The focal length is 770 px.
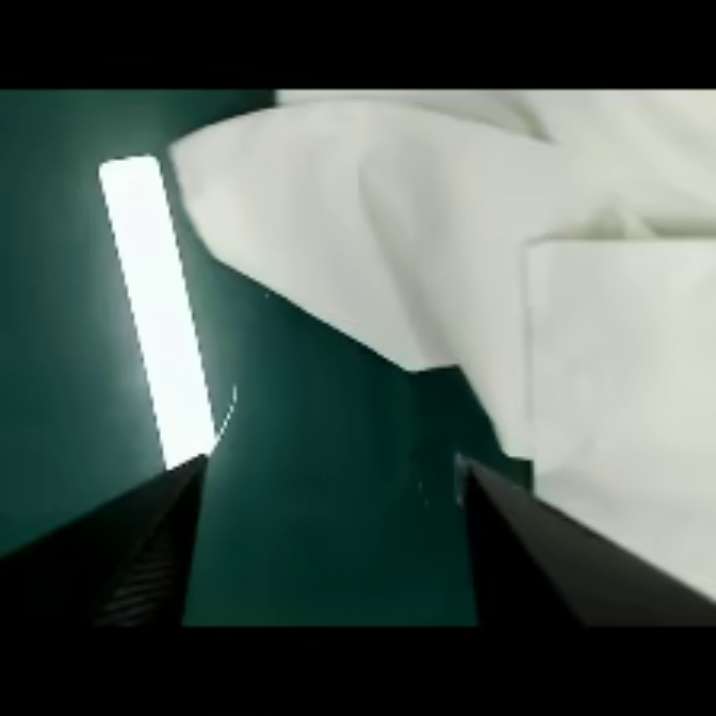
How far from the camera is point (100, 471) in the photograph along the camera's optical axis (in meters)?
0.375

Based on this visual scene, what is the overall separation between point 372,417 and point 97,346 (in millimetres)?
136

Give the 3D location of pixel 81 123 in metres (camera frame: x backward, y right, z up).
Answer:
(-0.347, -0.114, 0.112)

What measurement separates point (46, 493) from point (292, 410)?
4.98 inches

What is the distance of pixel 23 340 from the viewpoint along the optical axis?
363mm

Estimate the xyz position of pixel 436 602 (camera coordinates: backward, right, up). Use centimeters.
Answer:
(-39.3, 5.2, -11.9)

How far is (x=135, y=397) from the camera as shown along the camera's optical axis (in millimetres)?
370

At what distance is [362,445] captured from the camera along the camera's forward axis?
0.376 meters

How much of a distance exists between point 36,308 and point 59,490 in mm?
89

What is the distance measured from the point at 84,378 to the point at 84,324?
0.026 metres

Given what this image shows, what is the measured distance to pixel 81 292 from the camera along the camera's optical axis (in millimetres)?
365

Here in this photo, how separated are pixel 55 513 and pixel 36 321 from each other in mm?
94

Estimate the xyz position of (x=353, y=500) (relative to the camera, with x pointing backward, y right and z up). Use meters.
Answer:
(-0.381, 0.010, -0.064)

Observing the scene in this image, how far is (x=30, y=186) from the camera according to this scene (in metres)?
0.354

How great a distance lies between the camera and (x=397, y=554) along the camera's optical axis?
15.35 inches

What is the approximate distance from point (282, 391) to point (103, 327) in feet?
0.298

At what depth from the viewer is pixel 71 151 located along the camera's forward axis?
1.151ft

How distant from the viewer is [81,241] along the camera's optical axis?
36.2cm
